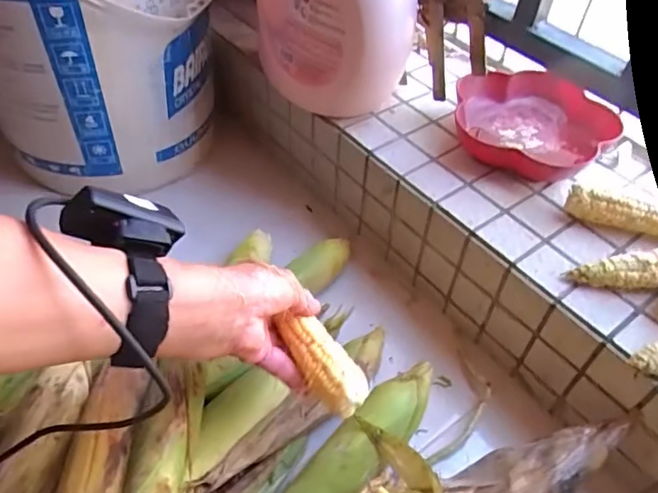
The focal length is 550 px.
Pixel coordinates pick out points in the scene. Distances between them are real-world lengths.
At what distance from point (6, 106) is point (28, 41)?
0.119 meters

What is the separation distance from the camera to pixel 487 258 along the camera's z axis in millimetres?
527

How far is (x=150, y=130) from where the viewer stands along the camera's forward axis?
0.681m

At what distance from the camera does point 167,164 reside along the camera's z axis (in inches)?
28.61

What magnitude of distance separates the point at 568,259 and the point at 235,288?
0.324 meters

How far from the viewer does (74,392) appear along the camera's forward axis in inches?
17.97

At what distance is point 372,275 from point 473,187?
0.162 m

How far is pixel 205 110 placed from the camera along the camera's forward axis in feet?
2.443

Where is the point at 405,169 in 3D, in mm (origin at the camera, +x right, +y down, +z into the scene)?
(82, -83, 589)

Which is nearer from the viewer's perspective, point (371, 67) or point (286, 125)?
point (371, 67)

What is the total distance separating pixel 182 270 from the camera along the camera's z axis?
0.345 meters

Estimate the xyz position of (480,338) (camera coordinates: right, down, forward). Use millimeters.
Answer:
(164, 99, 592)

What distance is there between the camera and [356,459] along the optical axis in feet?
1.493

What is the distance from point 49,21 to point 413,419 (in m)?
0.517

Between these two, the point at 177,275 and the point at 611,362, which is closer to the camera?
the point at 177,275

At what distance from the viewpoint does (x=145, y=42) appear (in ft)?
1.924

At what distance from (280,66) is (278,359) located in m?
0.373

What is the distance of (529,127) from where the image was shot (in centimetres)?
63.6

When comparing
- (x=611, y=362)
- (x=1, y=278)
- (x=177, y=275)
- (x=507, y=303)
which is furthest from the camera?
(x=507, y=303)

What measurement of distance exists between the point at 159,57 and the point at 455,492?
1.745 feet

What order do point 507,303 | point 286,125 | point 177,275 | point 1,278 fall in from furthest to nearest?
point 286,125, point 507,303, point 177,275, point 1,278

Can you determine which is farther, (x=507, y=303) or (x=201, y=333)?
(x=507, y=303)

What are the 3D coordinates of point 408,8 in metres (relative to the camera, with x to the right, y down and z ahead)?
(0.081, -0.243, 0.559)
